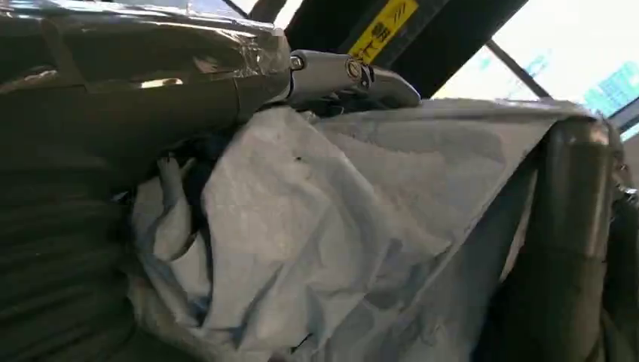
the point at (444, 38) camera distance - 28 cm
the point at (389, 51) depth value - 29 cm
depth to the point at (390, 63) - 30 cm
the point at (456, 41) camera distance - 28 cm
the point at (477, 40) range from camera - 28 cm
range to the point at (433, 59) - 29 cm
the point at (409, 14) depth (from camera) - 27 cm
